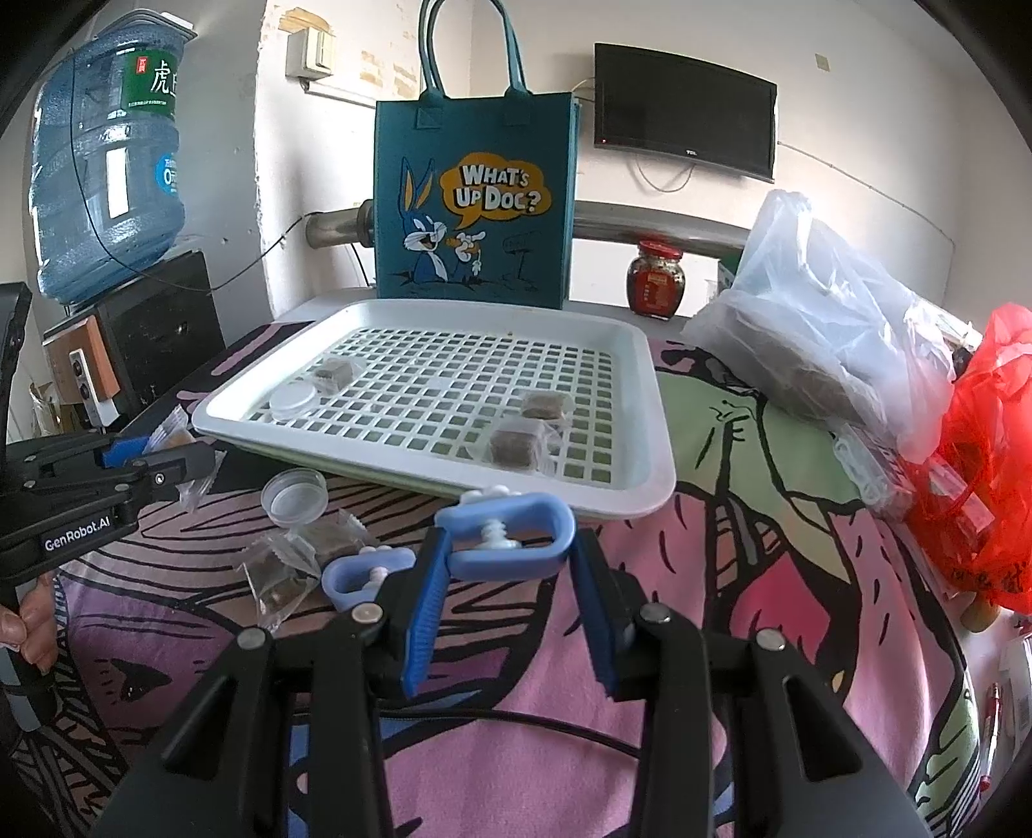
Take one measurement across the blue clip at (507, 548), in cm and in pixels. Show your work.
Real size ~ 2.5 cm
Edges: (502, 497), (511, 580)
Apparent size = sqrt((511 - 502)**2 + (580 - 497)**2) = 83 px
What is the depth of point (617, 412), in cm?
27.2
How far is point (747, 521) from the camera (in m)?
0.20
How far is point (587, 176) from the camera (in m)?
1.28
